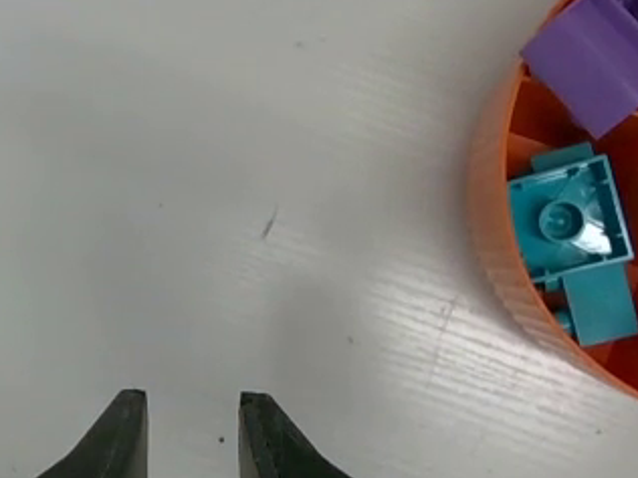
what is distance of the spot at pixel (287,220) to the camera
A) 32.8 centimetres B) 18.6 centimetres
A) 32.8 centimetres

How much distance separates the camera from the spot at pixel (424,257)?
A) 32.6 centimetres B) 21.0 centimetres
A) 32.6 centimetres

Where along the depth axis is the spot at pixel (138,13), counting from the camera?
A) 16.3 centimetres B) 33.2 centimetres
B) 33.2 centimetres

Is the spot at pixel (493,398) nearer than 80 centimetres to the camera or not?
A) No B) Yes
B) Yes

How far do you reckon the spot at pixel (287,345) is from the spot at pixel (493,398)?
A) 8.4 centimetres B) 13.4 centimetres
A) 8.4 centimetres

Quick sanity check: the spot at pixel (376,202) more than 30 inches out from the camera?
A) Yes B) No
B) No

